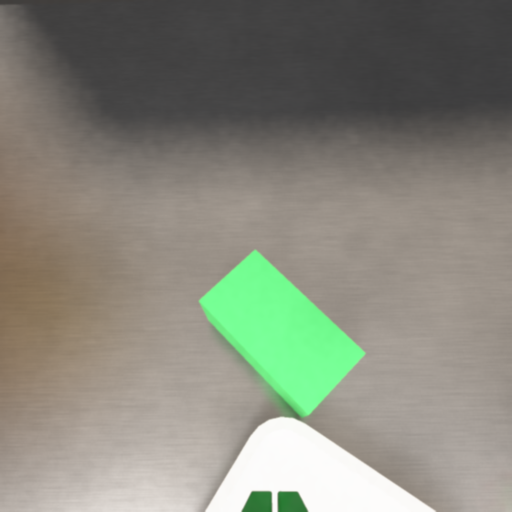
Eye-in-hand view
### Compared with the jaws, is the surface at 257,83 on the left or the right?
left

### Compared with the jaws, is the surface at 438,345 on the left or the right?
right

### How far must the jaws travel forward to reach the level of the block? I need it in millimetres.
99

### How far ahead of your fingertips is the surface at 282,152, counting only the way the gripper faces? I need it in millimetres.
187

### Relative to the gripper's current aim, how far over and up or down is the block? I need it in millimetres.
right 3, up 21

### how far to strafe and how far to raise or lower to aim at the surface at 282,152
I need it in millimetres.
right 6, up 121

